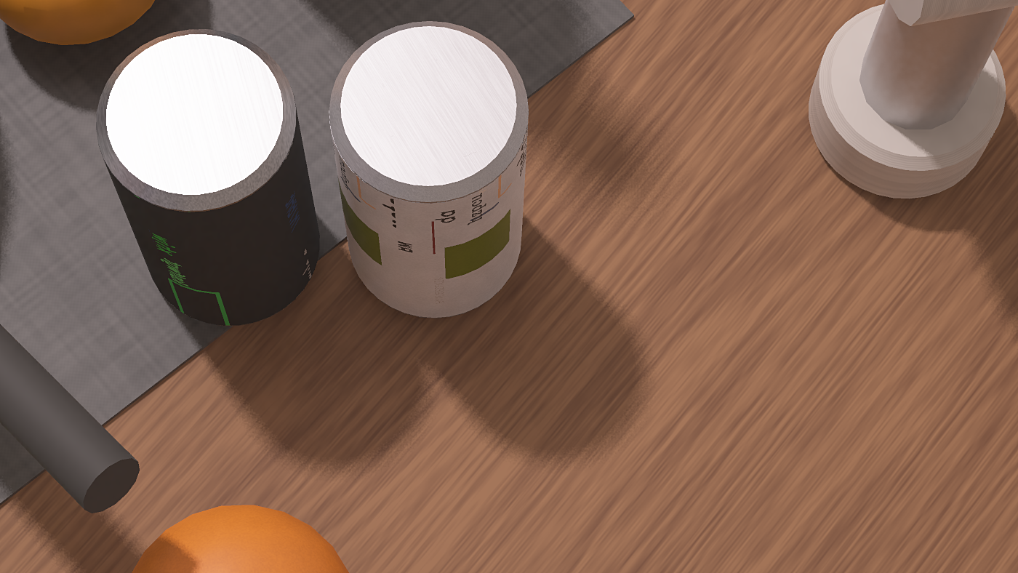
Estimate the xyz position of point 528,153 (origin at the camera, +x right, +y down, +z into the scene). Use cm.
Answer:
(0.8, -5.2, 82.6)

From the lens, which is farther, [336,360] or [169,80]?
[336,360]

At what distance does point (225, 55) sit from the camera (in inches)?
27.59

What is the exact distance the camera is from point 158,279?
0.78m

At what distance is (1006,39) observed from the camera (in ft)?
2.78

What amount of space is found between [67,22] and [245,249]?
13.2 cm

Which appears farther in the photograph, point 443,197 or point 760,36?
point 760,36

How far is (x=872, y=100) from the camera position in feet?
2.60

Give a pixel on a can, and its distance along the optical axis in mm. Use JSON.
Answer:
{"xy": [211, 174], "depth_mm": 686}

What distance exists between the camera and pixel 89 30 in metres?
0.80

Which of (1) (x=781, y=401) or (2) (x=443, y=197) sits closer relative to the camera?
(2) (x=443, y=197)

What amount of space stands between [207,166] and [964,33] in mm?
260

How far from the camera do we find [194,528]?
0.71m

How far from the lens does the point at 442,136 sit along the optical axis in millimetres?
692

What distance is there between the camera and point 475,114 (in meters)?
0.69

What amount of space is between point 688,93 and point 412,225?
174 mm

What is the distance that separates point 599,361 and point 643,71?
123 millimetres

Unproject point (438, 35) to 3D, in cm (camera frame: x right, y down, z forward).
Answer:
(-2.4, -8.4, 70.5)
